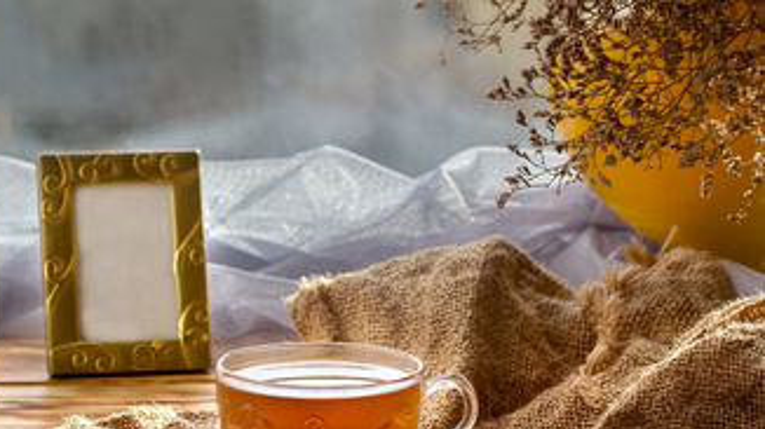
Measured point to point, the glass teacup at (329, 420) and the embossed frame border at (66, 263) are 0.33 m apart.
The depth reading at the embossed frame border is 1.21 m.
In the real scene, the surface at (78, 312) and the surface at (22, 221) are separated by 0.18 m, point to point.
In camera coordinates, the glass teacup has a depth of 0.92 m.
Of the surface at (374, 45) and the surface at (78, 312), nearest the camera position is the surface at (78, 312).
